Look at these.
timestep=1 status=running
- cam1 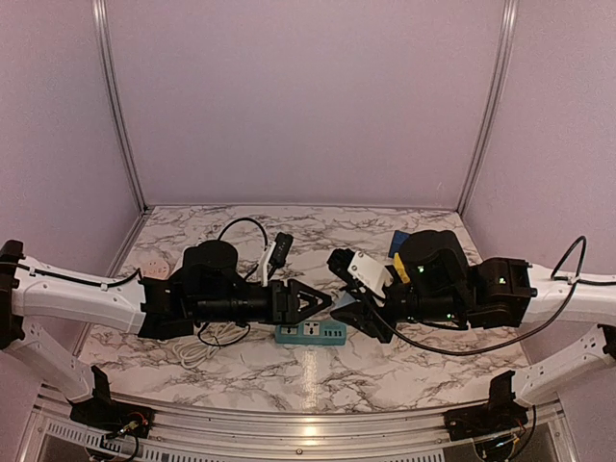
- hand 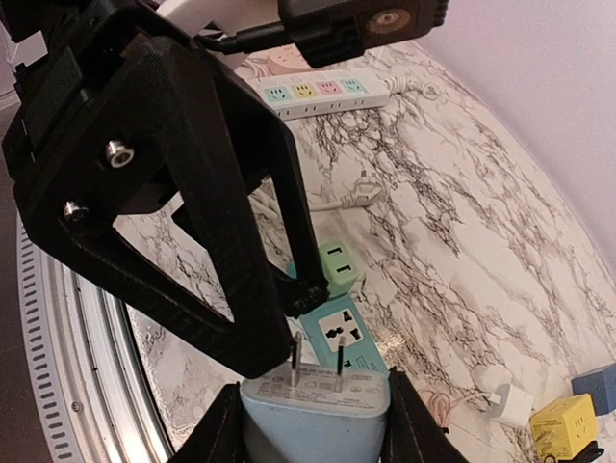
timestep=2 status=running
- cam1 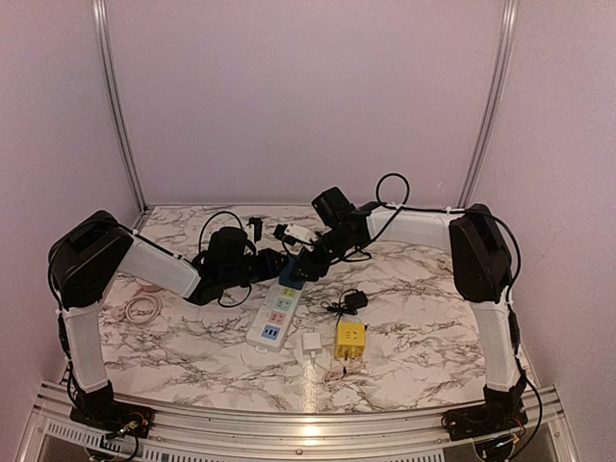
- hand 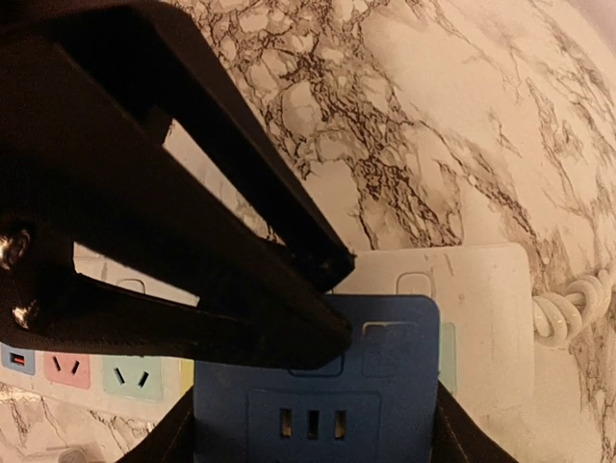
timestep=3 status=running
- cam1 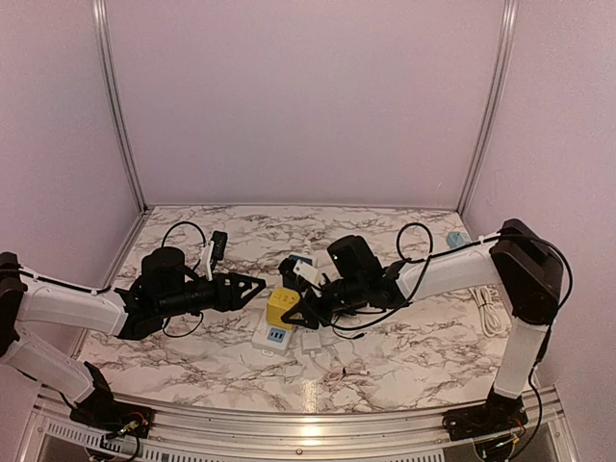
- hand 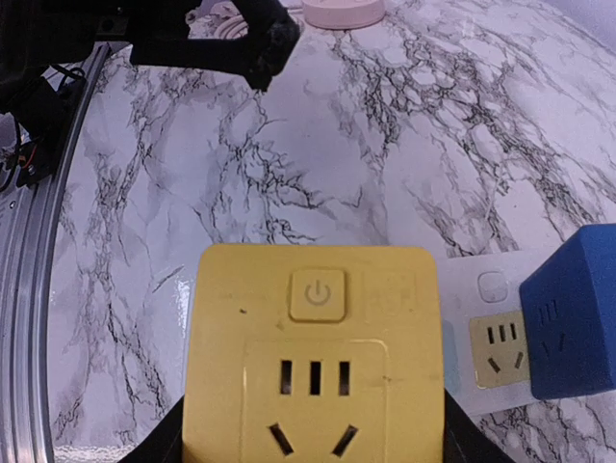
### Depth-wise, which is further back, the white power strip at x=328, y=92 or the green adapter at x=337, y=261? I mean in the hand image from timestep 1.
The white power strip

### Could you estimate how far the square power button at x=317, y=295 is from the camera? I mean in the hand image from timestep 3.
7.3 cm

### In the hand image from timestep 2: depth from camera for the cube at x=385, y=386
7.1 cm

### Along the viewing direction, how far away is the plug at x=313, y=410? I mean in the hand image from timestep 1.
7.6 cm

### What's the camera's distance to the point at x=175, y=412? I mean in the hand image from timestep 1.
26.4 cm

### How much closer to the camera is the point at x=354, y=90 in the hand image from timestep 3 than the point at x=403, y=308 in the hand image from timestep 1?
7.8 cm

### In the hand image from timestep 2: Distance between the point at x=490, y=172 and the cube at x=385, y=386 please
15.4 cm

